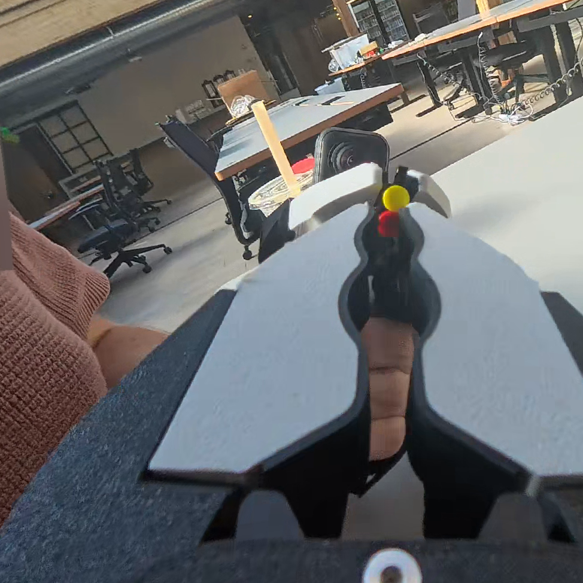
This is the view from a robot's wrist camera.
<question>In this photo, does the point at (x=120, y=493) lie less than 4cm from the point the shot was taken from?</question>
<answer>No</answer>
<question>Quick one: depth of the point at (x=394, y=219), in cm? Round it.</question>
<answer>Somewhere near 14cm.</answer>
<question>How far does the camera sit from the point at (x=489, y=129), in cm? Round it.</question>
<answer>It's roughly 343cm from the lens.</answer>
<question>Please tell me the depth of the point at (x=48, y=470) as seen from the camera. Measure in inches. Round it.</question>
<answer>3in or so.</answer>
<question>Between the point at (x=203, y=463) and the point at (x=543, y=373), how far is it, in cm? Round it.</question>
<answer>I get 5cm.</answer>
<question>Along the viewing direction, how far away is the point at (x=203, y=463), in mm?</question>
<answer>It's 70mm away.</answer>
